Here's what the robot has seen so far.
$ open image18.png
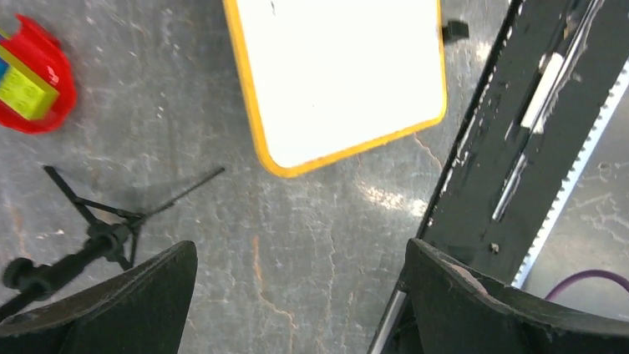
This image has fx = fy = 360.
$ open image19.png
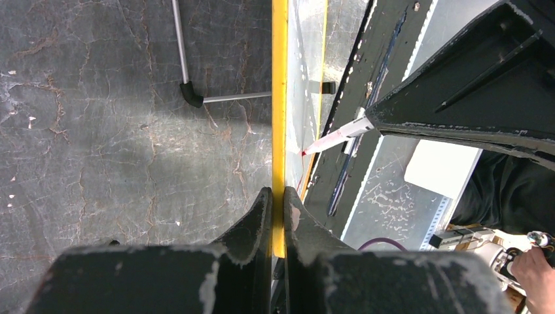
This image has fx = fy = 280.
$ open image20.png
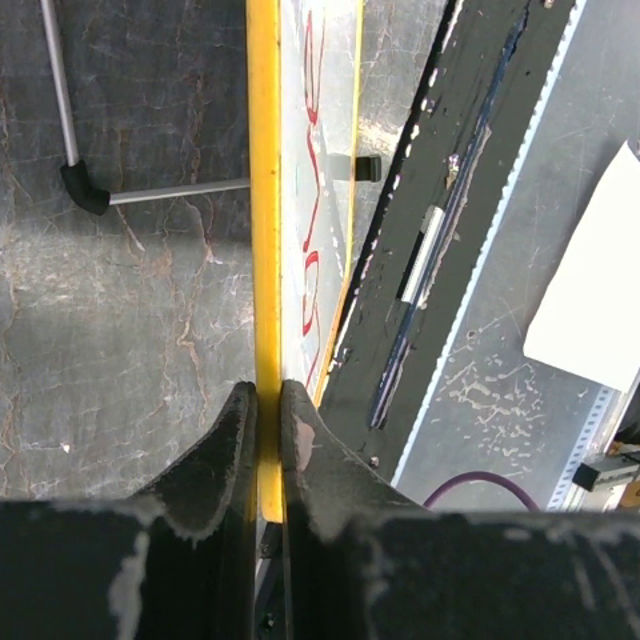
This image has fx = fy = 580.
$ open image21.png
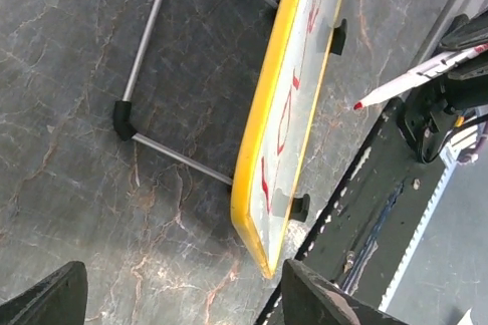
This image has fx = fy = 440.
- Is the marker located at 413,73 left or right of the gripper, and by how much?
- 126 mm right
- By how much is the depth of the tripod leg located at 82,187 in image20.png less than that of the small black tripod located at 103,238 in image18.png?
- 68 mm
